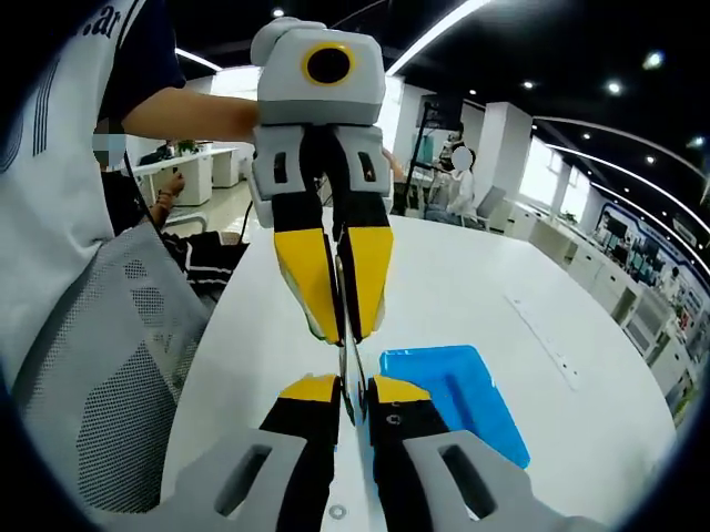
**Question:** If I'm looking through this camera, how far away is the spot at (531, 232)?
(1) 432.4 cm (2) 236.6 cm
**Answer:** (2)

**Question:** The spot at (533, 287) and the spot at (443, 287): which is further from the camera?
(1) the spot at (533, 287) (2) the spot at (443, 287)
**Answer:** (1)

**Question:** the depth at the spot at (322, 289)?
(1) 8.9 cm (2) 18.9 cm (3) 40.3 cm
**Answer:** (1)

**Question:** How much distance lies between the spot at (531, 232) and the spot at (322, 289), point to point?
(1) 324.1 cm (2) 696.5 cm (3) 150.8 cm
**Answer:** (1)

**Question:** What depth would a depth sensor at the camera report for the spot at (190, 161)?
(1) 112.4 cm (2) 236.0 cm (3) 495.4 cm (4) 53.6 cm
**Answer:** (2)

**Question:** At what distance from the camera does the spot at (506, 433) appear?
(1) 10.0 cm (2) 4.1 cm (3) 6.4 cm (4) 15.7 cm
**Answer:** (4)

